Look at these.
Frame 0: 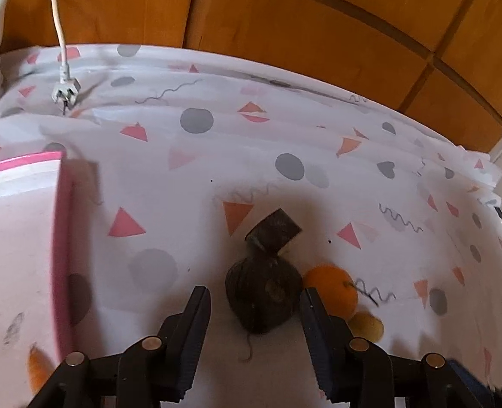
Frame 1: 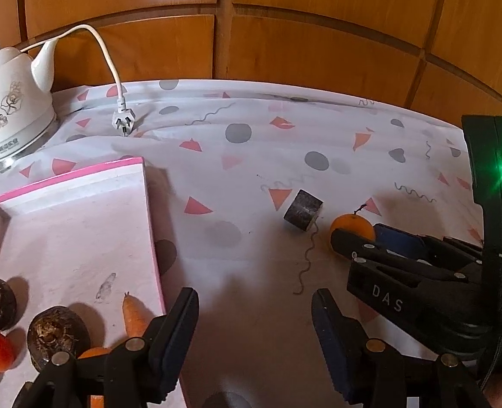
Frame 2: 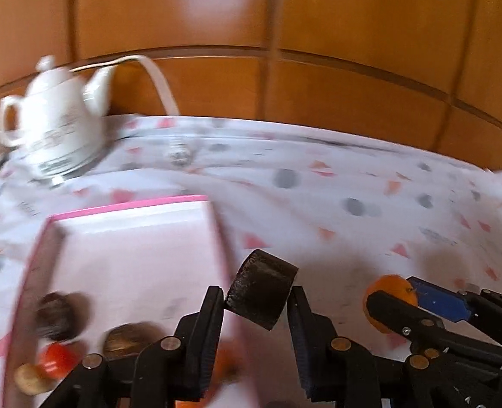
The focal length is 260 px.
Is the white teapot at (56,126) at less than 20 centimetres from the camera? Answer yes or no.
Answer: No.
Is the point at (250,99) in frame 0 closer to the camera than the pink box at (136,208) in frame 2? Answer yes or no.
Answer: No.
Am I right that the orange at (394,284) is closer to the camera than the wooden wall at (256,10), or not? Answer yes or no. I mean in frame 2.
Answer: Yes.
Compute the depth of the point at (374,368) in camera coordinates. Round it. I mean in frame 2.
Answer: 6 centimetres.
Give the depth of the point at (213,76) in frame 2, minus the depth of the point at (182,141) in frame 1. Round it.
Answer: 13 centimetres.
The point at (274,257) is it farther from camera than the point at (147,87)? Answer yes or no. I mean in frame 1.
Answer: No.
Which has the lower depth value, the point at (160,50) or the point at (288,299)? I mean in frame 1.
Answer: The point at (288,299).
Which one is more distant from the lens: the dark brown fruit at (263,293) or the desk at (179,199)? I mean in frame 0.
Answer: The desk.
